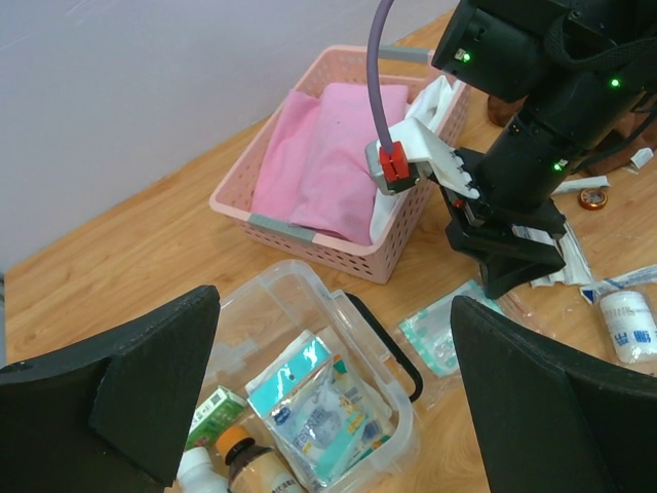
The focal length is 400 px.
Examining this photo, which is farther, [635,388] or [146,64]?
[146,64]

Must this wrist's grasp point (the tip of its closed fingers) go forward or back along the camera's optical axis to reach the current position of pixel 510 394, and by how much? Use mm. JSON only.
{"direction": "back", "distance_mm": 52}

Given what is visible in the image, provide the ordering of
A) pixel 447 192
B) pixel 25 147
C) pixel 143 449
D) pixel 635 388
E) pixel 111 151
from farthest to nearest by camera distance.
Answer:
pixel 111 151 > pixel 25 147 > pixel 447 192 > pixel 143 449 > pixel 635 388

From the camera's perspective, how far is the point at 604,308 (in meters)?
0.34

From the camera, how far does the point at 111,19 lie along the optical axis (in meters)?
0.46

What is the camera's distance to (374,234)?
383 mm

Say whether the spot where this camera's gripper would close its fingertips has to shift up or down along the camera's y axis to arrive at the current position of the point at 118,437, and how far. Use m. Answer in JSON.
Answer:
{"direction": "down", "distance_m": 0.021}

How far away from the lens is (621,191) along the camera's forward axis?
0.42 metres

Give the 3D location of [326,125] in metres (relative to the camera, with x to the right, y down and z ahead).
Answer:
(-0.009, -0.142, 0.458)

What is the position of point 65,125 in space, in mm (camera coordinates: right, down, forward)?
(-346, -160, 509)

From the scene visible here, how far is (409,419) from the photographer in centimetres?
23.9

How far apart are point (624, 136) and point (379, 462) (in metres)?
0.41

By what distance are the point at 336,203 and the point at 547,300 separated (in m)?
0.22

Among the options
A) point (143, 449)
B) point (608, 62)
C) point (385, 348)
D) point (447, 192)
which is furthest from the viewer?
point (447, 192)

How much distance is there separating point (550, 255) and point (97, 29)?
0.54 m

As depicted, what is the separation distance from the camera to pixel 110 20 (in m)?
0.46

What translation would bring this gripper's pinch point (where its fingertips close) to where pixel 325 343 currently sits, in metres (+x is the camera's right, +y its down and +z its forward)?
(-0.007, 0.065, 0.208)

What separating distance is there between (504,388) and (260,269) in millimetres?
401

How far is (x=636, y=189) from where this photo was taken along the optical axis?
1.360 feet

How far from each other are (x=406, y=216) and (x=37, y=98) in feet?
1.50

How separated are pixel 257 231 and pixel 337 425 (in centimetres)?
23.4

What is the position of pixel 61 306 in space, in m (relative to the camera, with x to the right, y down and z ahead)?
(-0.363, 0.075, 0.526)

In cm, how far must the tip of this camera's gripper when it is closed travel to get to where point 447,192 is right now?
18.5

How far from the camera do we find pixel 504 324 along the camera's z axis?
0.355 feet

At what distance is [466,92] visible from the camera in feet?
1.53

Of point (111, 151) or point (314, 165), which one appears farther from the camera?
point (111, 151)
